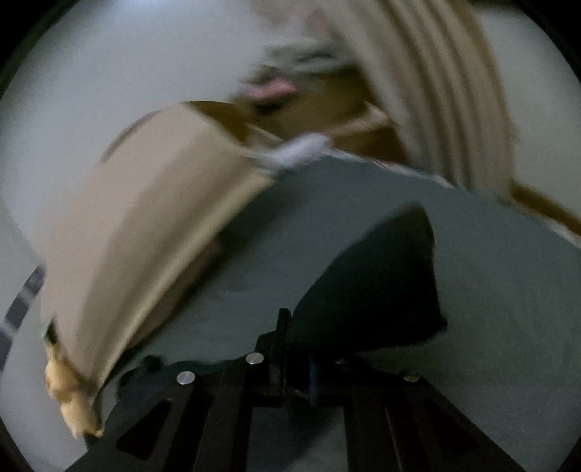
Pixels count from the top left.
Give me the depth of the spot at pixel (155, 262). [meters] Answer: 0.373
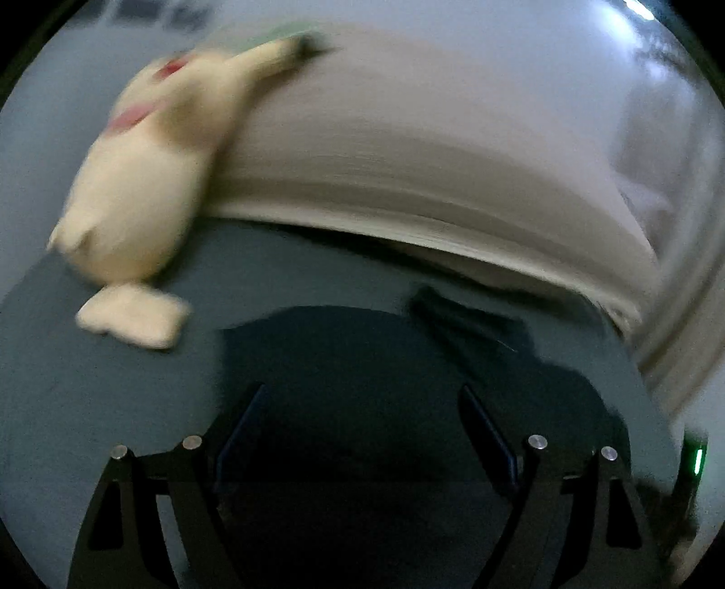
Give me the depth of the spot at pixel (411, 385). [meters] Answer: 0.250
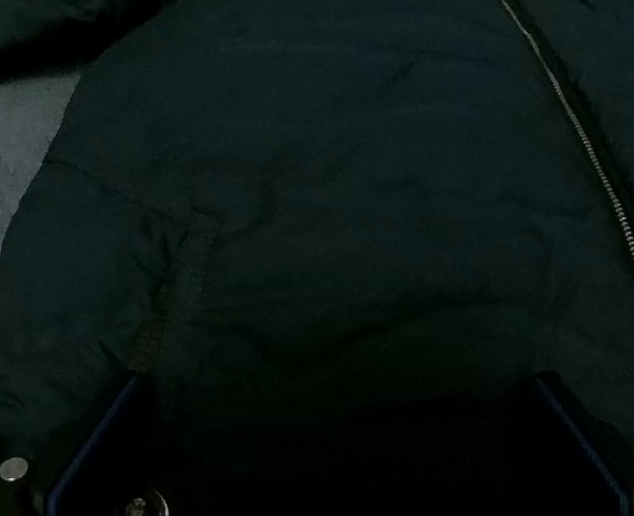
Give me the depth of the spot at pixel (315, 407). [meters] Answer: 0.106
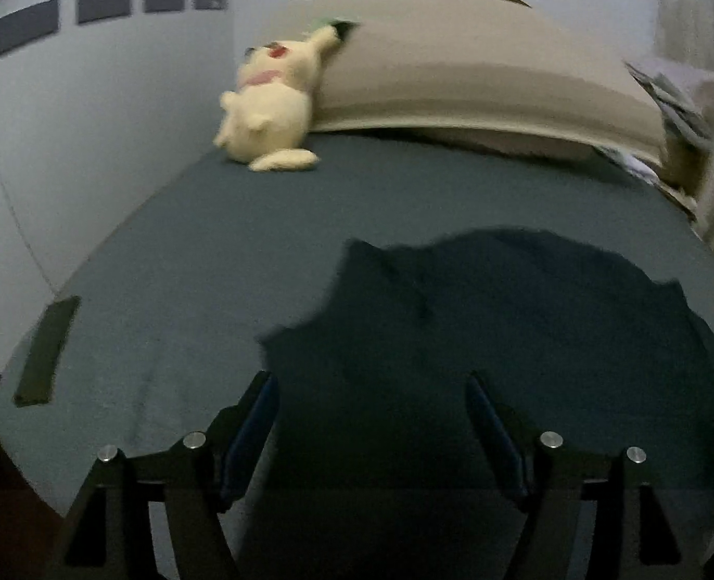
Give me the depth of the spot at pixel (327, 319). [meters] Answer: 0.261
